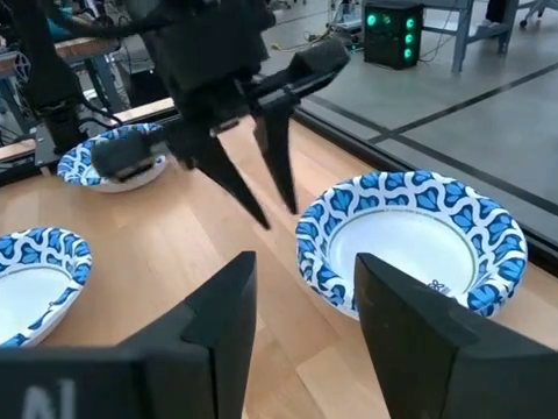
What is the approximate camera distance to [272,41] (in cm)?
422.4

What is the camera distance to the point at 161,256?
426 millimetres

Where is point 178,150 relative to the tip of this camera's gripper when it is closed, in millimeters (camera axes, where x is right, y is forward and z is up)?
(-75, 137, 56)

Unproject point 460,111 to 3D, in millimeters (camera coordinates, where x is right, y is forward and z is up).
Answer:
(1210, 2501, 653)

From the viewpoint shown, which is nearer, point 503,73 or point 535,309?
point 535,309

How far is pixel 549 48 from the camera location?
3.225m

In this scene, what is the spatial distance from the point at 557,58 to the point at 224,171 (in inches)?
148.39

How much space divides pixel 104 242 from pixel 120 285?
3.47 inches

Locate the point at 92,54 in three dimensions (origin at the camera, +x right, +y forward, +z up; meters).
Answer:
(-0.881, 1.755, 0.733)

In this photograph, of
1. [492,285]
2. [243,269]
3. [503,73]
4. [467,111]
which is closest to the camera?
[243,269]

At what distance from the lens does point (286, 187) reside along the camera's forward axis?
0.909 feet

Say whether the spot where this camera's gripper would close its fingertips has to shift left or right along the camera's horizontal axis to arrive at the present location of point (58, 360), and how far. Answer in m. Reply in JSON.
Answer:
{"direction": "left", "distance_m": 0.030}

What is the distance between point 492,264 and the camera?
12.24 inches

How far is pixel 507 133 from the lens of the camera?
221.1 cm

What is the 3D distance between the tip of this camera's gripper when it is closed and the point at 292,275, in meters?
0.273

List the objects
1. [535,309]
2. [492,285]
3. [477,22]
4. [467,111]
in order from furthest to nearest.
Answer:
[477,22]
[467,111]
[535,309]
[492,285]

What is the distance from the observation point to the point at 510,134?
219.4 cm

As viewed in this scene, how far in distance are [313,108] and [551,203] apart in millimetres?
1676

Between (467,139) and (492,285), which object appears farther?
(467,139)

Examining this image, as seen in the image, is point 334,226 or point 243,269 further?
point 334,226

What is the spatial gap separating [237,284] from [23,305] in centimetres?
40.1

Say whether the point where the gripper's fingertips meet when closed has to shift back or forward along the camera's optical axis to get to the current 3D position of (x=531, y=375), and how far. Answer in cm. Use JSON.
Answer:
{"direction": "back", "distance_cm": 6.5}

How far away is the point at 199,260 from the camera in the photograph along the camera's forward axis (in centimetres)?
41.2

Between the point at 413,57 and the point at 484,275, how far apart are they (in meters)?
3.427

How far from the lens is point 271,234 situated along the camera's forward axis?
0.432 metres

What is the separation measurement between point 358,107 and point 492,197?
1275 mm

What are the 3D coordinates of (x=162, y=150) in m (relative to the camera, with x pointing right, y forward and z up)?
(-0.077, 0.247, 0.039)
